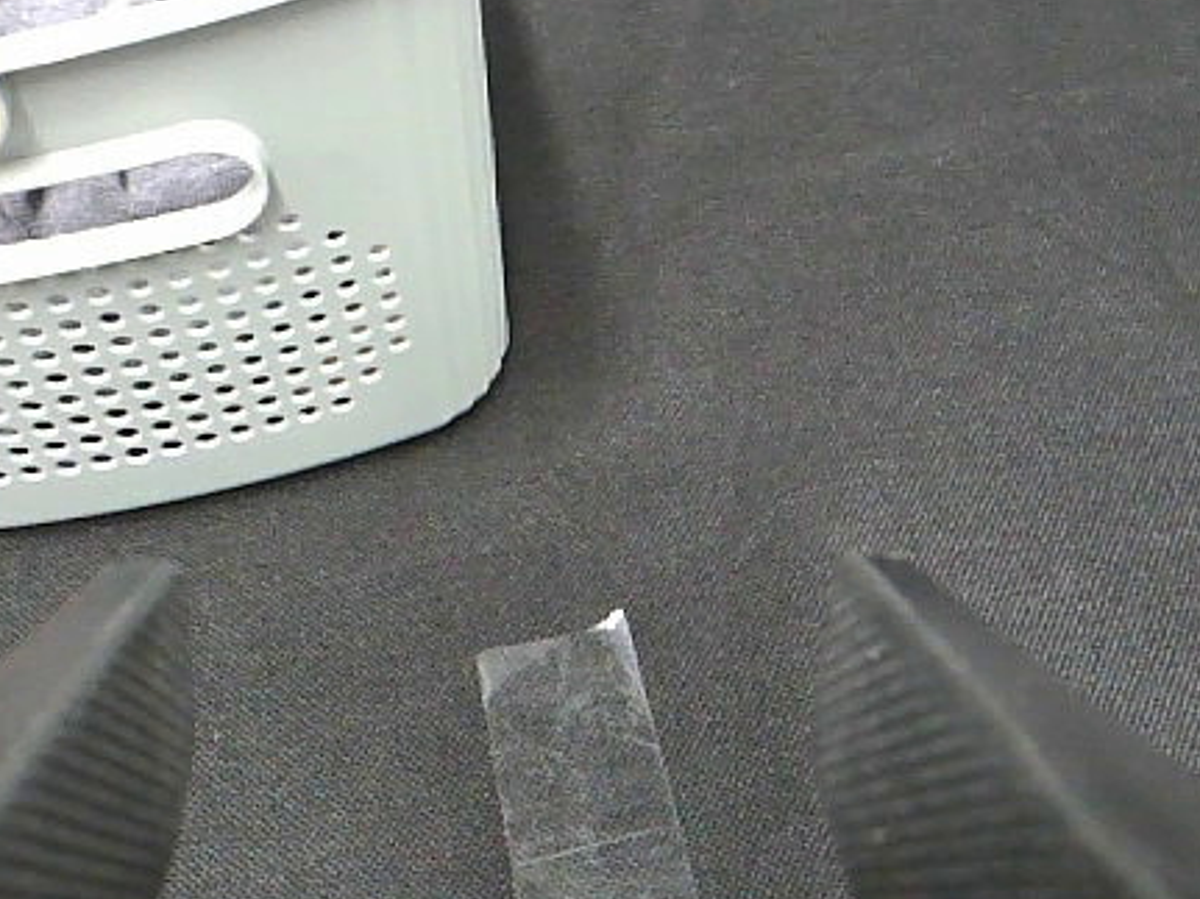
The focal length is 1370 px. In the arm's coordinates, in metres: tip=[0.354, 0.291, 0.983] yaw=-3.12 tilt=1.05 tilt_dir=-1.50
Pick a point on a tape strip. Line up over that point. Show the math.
Tape strip: pixel (594, 816)
Where the gripper would land: below the image
Offset right in the image ≈ 0.008 m
Offset up in the image ≈ 0.070 m
Image right, in the arm's axes = (cos(yaw), sin(yaw)) = (cos(-3.12), sin(-3.12)) = (-1.000, -0.022)
Image up, in the arm's axes = (-sin(yaw), cos(yaw)) = (0.022, -1.000)
Move = offset right × image right + offset up × image up = 0.008 × (-1.000, -0.022) + 0.070 × (0.022, -1.000) = (-0.006, -0.070) m
Goal = tip + move = (0.354, 0.291) + (-0.006, -0.070) = (0.348, 0.221) m
Distance to move = √((-0.006)² + (-0.070)²) = 0.070 m
Lined up to begin with (within 0.02 m)? 0.070 ≥ 0.02, so no
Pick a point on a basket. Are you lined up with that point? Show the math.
Basket: pixel (174, 360)
Where the gripper would land: below the image
Offset right in the image ≈ -0.101 m
Offset up in the image ≈ 0.173 m
Image right, in the arm's axes = (cos(yaw), sin(yaw)) = (cos(-3.12), sin(-3.12)) = (-1.000, -0.022)
Image up, in the arm's axes = (-sin(yaw), cos(yaw)) = (0.022, -1.000)
Move = offset right × image right + offset up × image up = -0.101 × (-1.000, -0.022) + 0.173 × (0.022, -1.000) = (0.105, -0.171) m
Goal = tip + move = (0.354, 0.291) + (0.105, -0.171) = (0.459, 0.120) m
Distance to move = √(0.105² + (-0.171)²) = 0.201 m
Lined up (within 0.02 m)? 0.201 ≥ 0.02, so no
